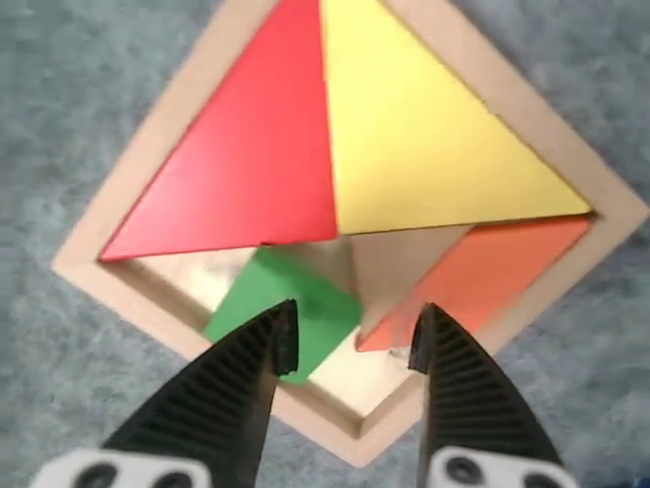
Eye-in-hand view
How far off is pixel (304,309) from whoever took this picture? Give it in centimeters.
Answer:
13.7
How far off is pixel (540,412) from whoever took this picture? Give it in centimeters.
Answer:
16.0
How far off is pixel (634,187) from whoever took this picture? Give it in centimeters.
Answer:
13.3
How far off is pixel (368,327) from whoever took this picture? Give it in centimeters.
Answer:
14.0
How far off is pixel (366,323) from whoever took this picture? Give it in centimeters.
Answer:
14.0
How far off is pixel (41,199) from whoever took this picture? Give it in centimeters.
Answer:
13.9
